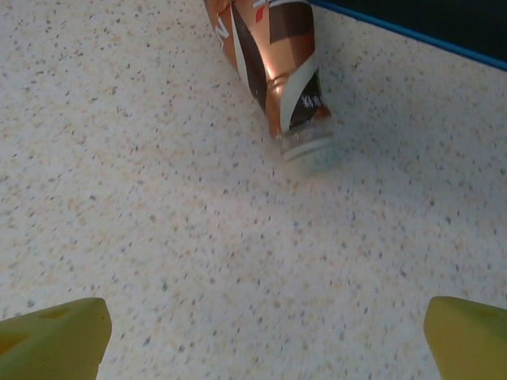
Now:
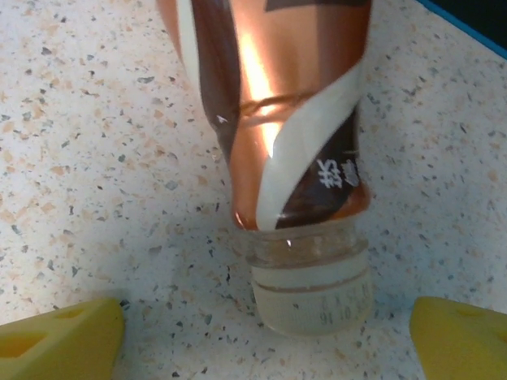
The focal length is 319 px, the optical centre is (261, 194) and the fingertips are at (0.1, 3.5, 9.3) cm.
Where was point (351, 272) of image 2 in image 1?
[326, 143]
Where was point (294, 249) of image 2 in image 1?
[299, 139]
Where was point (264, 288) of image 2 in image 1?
[289, 160]
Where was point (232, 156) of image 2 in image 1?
[266, 105]
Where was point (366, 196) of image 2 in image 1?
[327, 110]
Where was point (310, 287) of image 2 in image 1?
[308, 151]
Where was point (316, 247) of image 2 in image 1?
[308, 135]
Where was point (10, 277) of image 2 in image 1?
[172, 185]
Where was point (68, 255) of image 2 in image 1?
[196, 172]
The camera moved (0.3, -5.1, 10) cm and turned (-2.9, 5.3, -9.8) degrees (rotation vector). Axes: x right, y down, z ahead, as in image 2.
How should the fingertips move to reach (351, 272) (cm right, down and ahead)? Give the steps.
In image 1: (326, 143)
Lens distortion: small
Without the rotation = (326, 143) rotated by (2.9, -5.3, 9.8) degrees = (305, 137)
Shift in y = 137 - 272 = -135 px
Pixels from centre = 137 - 194 = -57 px
Depth = (focal length * move down - pixels from centre * move ahead) / shift = (319 * (-5.1) - (-57) * 10) / (-135) = (-1626.9 - (-570)) / (-135) = -1056.9 / (-135) = 7.8 cm
Right of the camera = (x - centre x) * depth / focal length = (351 - 261) * 7.8 / 319 = 2.2 cm
Down from the camera = (y - centre y) * depth / focal length = (272 - 194) * 7.8 / 319 = 1.9 cm
Offset = (right, down, depth) - fingertips = (2.2, 1.9, 7.8) - (0.1, 3.5, 9.3) = (2.1, -1.6, -1.5) cm
Would the fingertips close on that exact spot? no
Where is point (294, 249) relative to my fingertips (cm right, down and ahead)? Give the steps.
In image 1: (299, 139)
Lens distortion: small
Without the rotation = (299, 139) rotated by (2.9, -5.3, 9.8) degrees = (280, 128)
Shift in y = 128 - 249 = -121 px
Pixels from centre = 128 - 194 = -66 px
Depth = (focal length * move down - pixels from centre * move ahead) / shift = (319 * (-5.1) - (-66) * 10) / (-121) = (-1626.9 - (-660)) / (-121) = -966.9 / (-121) = 8.0 cm
Right of the camera = (x - centre x) * depth / focal length = (294 - 261) * 8.0 / 319 = 0.8 cm
Down from the camera = (y - centre y) * depth / focal length = (249 - 194) * 8.0 / 319 = 1.4 cm
Offset = (right, down, depth) - fingertips = (0.8, 1.4, 8.0) - (0.1, 3.5, 9.3) = (0.7, -2.1, -1.3) cm
Would the fingertips close on that exact spot? no
